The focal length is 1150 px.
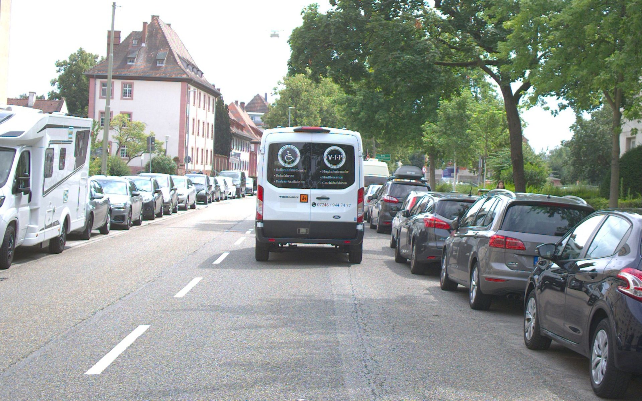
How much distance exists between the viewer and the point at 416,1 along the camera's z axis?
39.3 m

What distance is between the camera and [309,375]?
350 inches

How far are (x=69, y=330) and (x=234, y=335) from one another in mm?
1744

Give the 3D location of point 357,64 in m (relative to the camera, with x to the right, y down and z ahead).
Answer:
(1.38, -4.62, 40.53)

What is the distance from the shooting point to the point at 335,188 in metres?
20.0

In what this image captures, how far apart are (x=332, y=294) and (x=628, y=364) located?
24.2 ft

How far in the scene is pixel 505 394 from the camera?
28.3 feet

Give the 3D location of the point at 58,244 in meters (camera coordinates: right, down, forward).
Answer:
(-5.12, 0.93, 22.51)

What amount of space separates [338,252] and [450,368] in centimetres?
1141

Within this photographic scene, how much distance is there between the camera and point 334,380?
8.83m

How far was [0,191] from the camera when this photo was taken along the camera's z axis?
1881 cm

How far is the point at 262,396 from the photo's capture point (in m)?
8.15

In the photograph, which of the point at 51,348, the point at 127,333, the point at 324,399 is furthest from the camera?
the point at 127,333

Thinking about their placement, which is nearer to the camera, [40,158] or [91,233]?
[40,158]

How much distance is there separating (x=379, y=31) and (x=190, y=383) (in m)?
33.3

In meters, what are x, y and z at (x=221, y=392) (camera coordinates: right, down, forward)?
(-0.71, 1.42, 8.36)

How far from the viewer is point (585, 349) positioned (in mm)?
10766

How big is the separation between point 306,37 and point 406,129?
95.7 feet

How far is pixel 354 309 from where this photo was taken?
45.0 feet

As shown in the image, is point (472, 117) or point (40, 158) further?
point (472, 117)

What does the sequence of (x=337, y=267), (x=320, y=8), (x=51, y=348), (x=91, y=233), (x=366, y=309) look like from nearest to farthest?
(x=51, y=348)
(x=366, y=309)
(x=337, y=267)
(x=91, y=233)
(x=320, y=8)

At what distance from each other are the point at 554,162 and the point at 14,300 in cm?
5810
